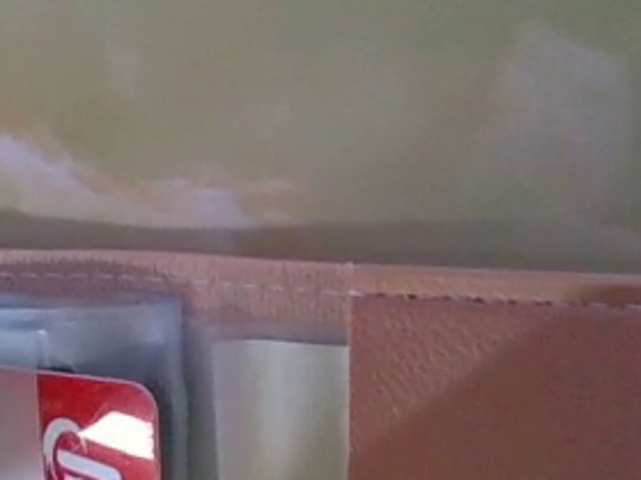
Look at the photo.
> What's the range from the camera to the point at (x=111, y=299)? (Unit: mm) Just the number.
100
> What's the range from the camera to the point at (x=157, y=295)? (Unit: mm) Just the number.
98
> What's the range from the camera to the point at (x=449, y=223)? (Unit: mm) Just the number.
90
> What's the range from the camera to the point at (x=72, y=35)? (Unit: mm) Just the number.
98
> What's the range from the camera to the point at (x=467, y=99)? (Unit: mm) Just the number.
88
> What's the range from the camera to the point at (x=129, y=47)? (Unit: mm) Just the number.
97
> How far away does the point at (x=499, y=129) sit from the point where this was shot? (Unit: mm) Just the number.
87
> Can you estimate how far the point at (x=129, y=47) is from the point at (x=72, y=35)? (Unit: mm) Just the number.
7
